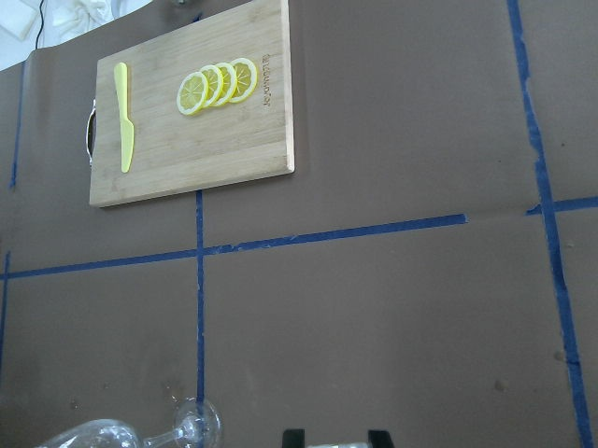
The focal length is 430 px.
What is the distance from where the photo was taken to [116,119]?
2.109 ft

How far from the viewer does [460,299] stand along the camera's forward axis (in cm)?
41.9

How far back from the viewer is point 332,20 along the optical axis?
0.532 m

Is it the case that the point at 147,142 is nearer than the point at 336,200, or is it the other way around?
the point at 336,200

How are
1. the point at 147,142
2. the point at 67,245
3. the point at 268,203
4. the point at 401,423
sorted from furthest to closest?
the point at 67,245
the point at 147,142
the point at 268,203
the point at 401,423

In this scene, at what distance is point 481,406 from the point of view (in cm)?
39.6

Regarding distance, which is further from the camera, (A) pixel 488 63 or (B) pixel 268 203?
(B) pixel 268 203

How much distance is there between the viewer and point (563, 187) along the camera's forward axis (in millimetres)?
397

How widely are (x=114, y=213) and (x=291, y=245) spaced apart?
297 millimetres

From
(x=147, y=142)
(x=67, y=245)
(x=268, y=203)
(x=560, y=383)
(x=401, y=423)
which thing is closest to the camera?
(x=560, y=383)

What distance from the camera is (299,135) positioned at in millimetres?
525

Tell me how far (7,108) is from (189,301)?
569 mm

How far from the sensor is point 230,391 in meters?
0.507

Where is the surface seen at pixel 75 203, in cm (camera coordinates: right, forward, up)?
(-35.2, 67.7, 3.1)

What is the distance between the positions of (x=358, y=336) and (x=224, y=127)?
0.306 metres

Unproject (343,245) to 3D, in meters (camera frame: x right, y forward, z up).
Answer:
(0.048, 0.478, -0.026)

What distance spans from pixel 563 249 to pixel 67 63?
2.592 feet

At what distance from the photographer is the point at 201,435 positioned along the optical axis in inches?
20.03

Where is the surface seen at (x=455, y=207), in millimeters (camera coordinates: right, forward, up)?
(156, 435, 15)

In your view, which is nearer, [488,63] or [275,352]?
[488,63]

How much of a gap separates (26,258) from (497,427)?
28.04 inches

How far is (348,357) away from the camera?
45.5cm

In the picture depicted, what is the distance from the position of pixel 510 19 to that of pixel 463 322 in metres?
0.312
